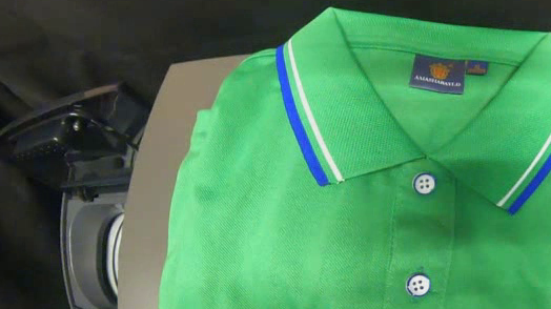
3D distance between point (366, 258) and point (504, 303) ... 7.0 cm.
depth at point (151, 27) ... 68.4 cm.
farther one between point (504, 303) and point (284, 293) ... Point (284, 293).
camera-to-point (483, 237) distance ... 13.4 cm.
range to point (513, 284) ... 11.7 cm.
